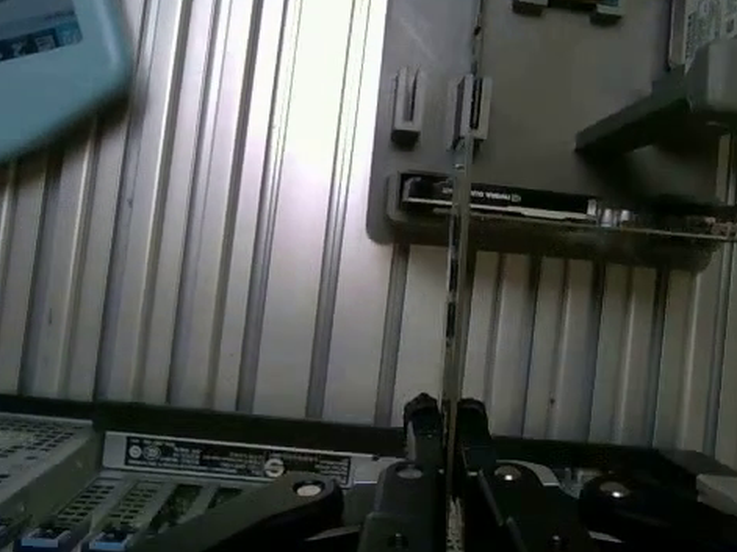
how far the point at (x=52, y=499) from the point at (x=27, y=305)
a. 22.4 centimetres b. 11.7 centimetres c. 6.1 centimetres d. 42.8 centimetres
b. 11.7 centimetres

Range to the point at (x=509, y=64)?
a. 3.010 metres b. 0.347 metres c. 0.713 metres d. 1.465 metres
b. 0.347 metres

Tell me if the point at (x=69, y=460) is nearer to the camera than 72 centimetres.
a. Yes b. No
a. Yes

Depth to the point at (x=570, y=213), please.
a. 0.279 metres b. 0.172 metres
a. 0.279 metres

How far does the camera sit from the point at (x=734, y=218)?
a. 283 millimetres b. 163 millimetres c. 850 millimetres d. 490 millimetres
a. 283 millimetres

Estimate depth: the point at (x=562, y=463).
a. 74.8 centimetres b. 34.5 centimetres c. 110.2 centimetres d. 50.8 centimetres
b. 34.5 centimetres

